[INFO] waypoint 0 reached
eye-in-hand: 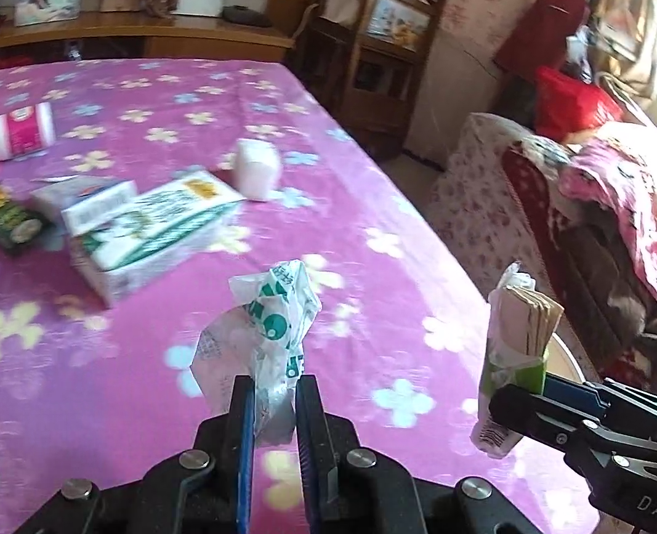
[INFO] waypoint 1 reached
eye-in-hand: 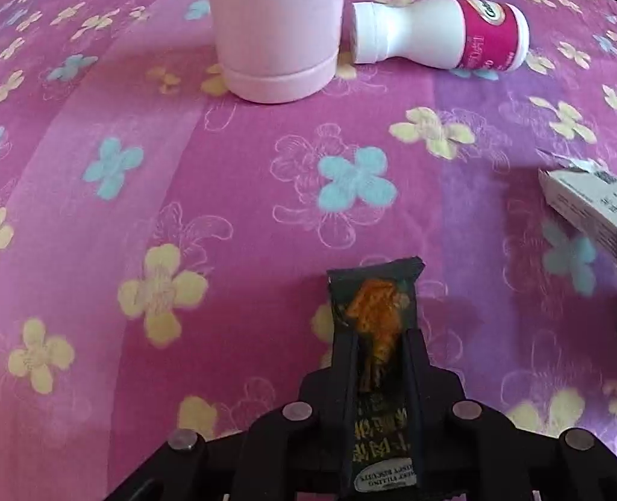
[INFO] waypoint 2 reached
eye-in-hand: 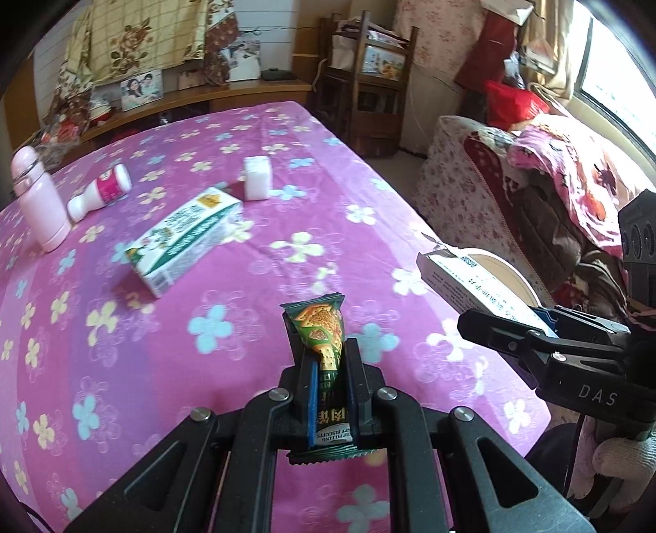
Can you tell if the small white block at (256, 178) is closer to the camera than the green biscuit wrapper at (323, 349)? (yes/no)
No.
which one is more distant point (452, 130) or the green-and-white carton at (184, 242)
Point (452, 130).
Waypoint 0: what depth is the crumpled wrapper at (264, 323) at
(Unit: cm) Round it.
11 cm.
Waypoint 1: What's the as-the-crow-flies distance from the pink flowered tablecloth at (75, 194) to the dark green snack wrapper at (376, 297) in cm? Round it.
16 cm.
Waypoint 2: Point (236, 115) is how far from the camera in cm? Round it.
51 cm.
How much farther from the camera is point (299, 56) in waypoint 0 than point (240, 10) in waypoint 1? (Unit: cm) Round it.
142 cm.
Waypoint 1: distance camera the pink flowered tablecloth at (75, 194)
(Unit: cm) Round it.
17 cm.
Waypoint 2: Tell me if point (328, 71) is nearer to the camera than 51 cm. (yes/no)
No.
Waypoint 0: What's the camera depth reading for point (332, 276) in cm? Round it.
30 cm.
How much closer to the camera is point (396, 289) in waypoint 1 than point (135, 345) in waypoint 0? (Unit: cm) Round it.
7 cm.
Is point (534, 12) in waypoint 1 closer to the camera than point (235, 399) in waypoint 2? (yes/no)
No.
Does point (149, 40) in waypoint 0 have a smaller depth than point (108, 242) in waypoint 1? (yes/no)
No.
